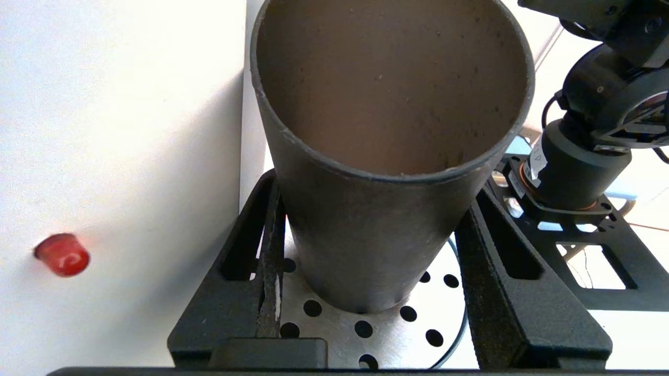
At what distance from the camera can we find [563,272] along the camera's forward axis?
1.074 ft

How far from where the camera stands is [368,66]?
6.14 inches

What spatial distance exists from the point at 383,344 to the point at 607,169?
317 millimetres

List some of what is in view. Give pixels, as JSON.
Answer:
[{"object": "cup", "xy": [365, 234]}]

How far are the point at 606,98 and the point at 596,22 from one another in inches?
2.74

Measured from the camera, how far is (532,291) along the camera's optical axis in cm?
10.0

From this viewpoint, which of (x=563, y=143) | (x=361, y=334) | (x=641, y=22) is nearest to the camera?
(x=361, y=334)

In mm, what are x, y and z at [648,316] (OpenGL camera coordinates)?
(274, -109, -298)

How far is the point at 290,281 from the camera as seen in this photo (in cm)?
15.5

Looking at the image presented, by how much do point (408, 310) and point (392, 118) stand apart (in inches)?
3.70

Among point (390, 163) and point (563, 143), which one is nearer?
point (390, 163)

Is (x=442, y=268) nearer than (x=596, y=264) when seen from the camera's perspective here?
Yes

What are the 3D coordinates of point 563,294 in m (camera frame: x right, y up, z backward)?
(0.066, -0.030, -0.099)

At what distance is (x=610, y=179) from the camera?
0.34 metres

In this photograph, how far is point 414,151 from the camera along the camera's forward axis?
0.18 m

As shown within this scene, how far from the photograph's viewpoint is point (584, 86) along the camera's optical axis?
1.036 feet

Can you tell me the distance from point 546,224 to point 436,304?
28.3 cm

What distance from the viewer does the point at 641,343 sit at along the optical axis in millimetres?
279
